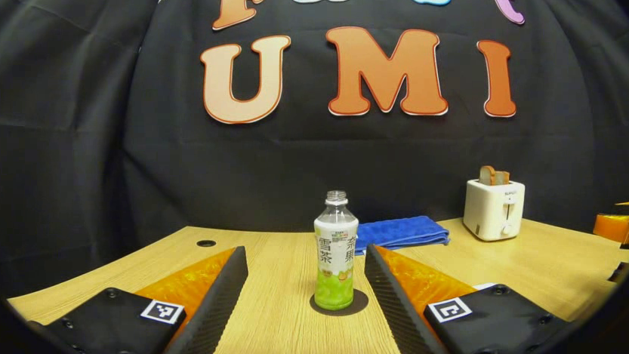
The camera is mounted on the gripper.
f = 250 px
Query: How far does the folded blue towel at 402,232 lie from the point of view of this shot? In millimetres, please. Roughly is fine.
Result: 600
Query: What distance is the white toaster at 494,209 from the camera at? In millimetres, please. Roughly is fine.
Result: 481
Query: how far away is the point at 189,272 from the camera in this shot
In millimetres, please. Roughly is fine.
Result: 104
